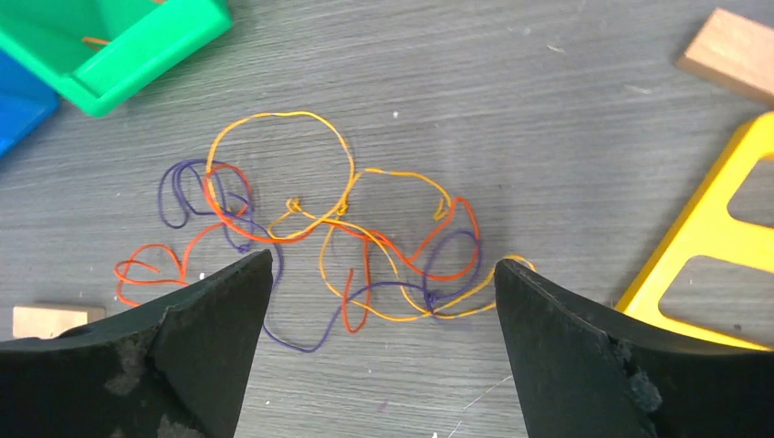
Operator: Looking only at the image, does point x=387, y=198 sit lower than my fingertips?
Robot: Nope.
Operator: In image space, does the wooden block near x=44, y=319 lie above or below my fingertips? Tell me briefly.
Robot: In the image, the wooden block near x=44, y=319 is below the fingertips.
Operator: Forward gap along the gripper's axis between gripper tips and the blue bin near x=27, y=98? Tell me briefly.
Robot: Something like 158 millimeters.
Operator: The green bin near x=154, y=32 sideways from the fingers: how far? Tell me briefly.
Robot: Something like 140 millimeters left.
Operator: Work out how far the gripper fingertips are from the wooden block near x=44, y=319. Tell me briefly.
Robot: 300 millimeters.
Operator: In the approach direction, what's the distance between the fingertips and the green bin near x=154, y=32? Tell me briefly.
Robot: The green bin near x=154, y=32: 156 millimeters.
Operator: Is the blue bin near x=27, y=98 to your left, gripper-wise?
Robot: Yep.
